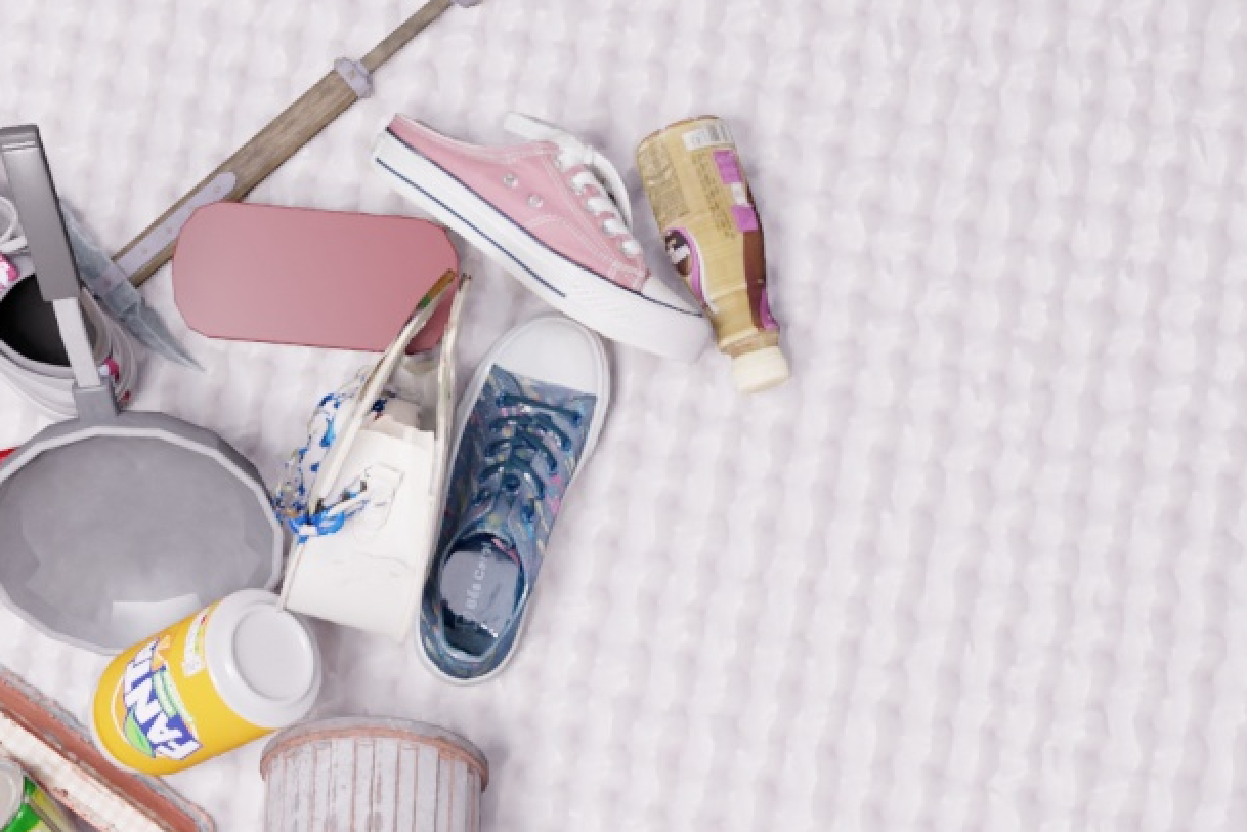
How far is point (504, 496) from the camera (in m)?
1.071
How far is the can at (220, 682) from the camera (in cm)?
107.2
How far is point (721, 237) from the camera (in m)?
1.102
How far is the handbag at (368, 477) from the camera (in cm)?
104.5
